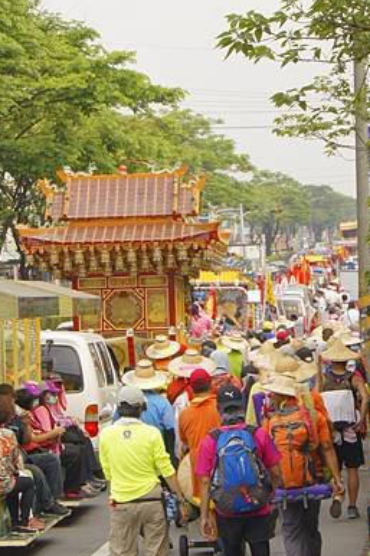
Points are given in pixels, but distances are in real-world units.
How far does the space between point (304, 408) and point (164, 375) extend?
658 cm

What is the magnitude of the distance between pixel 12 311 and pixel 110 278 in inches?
741

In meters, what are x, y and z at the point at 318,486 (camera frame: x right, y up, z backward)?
(0.99, -1.54, -12.51)

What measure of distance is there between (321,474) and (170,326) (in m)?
20.9

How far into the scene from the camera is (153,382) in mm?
17332

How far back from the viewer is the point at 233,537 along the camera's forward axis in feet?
37.7

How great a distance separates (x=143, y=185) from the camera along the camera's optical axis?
112 ft

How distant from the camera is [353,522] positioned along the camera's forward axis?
1732 cm

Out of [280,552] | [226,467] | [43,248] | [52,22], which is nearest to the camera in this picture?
[226,467]

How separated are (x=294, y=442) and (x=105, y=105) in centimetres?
2982

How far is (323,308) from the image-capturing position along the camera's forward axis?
6545cm

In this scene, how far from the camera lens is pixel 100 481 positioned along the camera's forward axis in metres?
20.4

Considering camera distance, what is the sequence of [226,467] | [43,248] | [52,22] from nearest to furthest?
[226,467], [43,248], [52,22]

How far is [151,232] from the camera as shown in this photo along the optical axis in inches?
1319

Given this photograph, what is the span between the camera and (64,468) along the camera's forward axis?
18.9 metres

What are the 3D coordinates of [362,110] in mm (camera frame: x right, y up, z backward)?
(2147, 2034, -20441)

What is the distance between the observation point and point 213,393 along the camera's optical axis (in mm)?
15656

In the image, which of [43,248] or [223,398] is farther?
[43,248]

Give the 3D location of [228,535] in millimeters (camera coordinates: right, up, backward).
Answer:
(293, -1739, -11480)

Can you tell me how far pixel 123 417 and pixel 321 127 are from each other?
10908 millimetres

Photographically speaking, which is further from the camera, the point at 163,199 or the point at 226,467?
the point at 163,199

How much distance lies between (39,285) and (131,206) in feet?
41.5

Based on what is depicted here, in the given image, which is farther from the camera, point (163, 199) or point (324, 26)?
point (163, 199)
